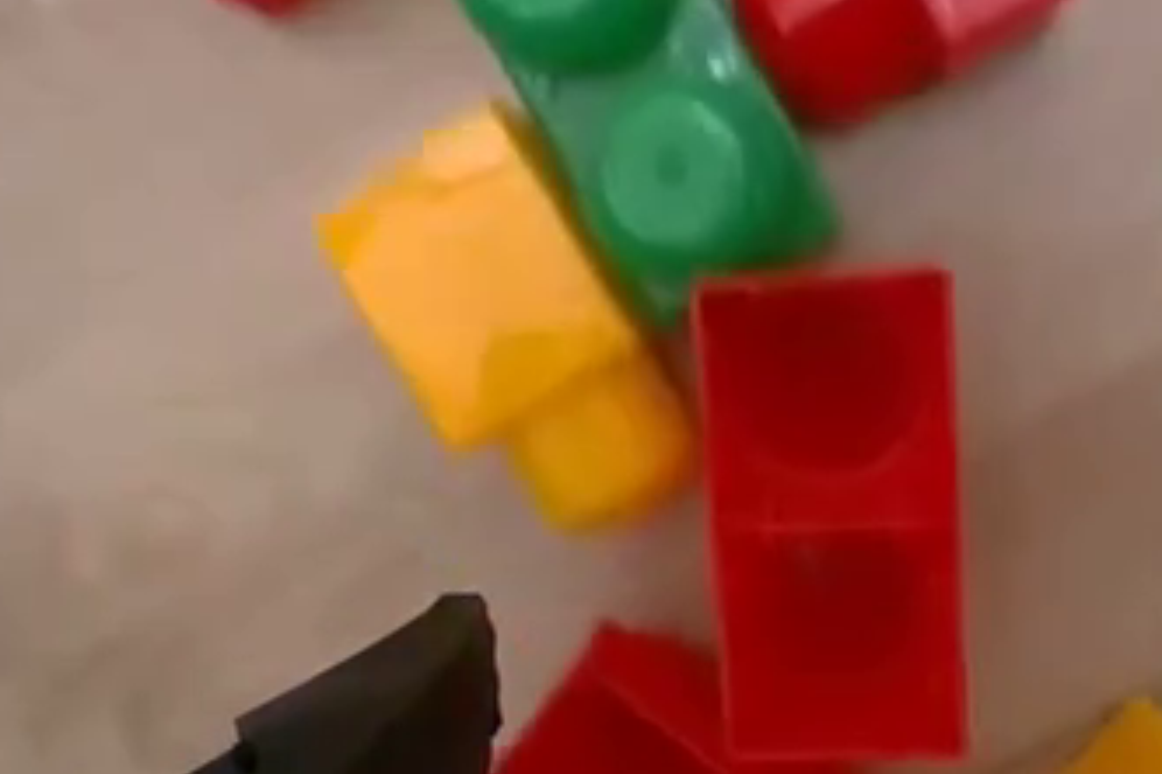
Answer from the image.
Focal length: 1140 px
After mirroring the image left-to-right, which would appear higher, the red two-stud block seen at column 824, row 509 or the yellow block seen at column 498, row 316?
The yellow block
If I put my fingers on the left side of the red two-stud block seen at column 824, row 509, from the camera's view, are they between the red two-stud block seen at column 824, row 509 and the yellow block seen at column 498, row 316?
Yes
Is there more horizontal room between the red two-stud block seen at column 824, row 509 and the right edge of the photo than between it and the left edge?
No
